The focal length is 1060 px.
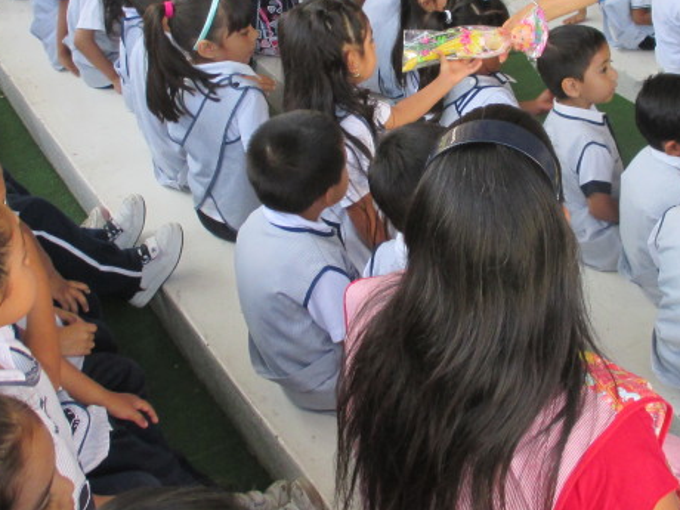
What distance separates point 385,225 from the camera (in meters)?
2.72

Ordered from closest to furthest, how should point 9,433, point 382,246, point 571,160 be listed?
point 9,433, point 382,246, point 571,160

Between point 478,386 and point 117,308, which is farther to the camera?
point 117,308

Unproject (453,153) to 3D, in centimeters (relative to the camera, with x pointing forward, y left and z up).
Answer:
(133, -14, 13)

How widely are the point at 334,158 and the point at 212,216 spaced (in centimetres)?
104

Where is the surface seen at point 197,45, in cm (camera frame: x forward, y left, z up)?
(301, 40, 60)

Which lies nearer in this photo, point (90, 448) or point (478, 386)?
point (478, 386)

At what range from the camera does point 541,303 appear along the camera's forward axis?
52.1 inches

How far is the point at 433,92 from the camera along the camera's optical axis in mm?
2563

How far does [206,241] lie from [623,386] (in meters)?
2.06

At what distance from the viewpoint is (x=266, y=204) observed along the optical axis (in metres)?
2.37

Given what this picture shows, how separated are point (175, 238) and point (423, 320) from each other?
1907 millimetres

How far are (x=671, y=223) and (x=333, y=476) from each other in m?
0.91

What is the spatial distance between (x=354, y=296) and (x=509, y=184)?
0.48m

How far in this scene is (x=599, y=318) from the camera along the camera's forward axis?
2.81 meters

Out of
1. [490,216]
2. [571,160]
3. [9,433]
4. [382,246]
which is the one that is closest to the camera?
[490,216]

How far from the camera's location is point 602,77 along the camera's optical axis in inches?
111

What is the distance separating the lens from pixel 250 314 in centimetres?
246

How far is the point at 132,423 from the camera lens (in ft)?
8.31

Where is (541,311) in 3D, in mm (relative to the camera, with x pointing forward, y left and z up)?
(1326, -252, -70)

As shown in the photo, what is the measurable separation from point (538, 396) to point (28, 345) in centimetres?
130

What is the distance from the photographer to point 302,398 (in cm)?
255

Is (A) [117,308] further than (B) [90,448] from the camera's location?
Yes
